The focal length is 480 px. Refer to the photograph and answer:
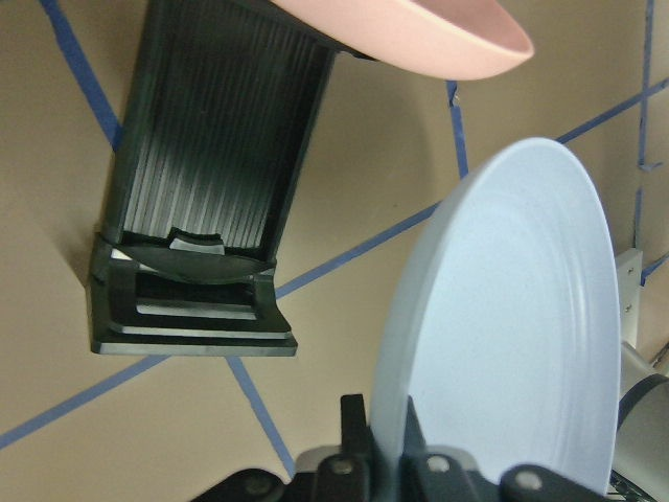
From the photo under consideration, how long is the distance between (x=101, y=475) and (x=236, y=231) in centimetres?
21.2

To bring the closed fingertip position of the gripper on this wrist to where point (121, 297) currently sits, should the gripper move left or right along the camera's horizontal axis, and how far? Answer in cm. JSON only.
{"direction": "left", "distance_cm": 13.3}

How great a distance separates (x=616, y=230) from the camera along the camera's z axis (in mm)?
572

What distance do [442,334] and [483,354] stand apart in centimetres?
3.5

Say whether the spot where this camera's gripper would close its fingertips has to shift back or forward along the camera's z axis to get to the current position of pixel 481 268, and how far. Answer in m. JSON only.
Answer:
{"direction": "forward", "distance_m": 0.043}

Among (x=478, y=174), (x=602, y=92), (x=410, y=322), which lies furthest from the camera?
(x=602, y=92)

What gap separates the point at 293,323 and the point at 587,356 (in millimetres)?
222

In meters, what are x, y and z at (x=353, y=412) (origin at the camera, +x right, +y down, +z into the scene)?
(0.005, 0.047, 0.144)

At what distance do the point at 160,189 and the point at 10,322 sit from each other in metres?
0.12

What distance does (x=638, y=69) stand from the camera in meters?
0.49

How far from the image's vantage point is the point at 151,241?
11.92 inches

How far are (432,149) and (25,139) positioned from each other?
28.4 cm

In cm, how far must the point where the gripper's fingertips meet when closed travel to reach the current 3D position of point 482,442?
7.5

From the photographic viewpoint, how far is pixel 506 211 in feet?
0.69

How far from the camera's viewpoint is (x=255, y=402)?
408 mm

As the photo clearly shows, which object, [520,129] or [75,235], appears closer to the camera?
[75,235]

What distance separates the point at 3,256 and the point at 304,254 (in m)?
0.19

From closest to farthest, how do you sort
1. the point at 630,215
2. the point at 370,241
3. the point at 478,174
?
the point at 478,174
the point at 370,241
the point at 630,215

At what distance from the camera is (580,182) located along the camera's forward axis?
0.22 m

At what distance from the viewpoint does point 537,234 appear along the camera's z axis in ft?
0.75

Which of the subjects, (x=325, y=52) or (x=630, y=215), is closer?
(x=325, y=52)

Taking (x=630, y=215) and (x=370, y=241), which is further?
(x=630, y=215)

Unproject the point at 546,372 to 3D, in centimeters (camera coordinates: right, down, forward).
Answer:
(10.5, 6.0, 24.5)

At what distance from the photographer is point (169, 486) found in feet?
1.30

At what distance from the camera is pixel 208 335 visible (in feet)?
0.91

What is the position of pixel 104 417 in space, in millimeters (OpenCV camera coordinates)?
(-166, 118, 345)

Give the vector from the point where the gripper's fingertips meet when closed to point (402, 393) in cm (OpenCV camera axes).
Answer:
(0.5, -2.0, -3.1)
